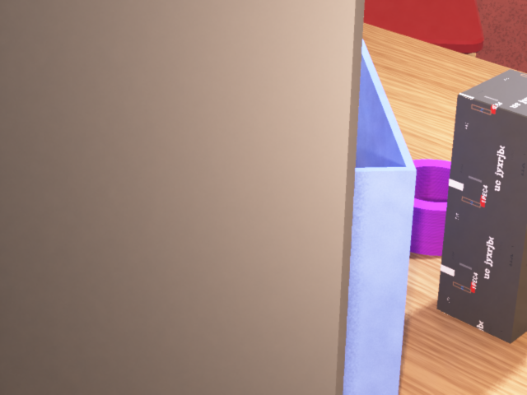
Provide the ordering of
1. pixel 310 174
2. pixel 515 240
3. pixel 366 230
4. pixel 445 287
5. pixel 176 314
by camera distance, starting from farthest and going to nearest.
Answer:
pixel 445 287
pixel 515 240
pixel 366 230
pixel 176 314
pixel 310 174

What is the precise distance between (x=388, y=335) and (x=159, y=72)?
38.2 cm

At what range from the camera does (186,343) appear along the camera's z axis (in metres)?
0.542

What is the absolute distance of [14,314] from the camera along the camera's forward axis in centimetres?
59.7

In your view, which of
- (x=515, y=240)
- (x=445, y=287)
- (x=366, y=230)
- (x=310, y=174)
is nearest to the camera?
(x=310, y=174)

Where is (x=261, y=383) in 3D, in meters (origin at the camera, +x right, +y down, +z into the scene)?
(-0.001, 0.084, 0.528)

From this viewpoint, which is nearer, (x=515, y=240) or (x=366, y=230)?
(x=366, y=230)

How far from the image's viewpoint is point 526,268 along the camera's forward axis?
0.937 meters

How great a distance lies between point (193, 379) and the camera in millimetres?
549

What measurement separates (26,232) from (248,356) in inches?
5.04

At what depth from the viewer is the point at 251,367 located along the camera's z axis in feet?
1.728

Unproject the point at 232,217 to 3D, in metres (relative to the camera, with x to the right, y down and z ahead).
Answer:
(-0.013, 0.009, 0.496)

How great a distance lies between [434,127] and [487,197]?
425 mm

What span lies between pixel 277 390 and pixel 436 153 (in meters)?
0.794

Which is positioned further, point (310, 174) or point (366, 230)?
point (366, 230)

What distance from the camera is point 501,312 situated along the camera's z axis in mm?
958

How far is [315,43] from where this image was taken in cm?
44.0

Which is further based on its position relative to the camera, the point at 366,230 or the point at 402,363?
the point at 402,363

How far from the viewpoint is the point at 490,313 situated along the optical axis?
3.172 ft

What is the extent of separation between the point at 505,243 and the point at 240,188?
0.489 meters

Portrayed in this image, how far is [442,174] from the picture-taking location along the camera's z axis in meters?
1.149

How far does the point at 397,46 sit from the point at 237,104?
113.8 centimetres

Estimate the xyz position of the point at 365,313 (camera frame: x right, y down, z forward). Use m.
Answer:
(0.070, 0.079, 0.802)
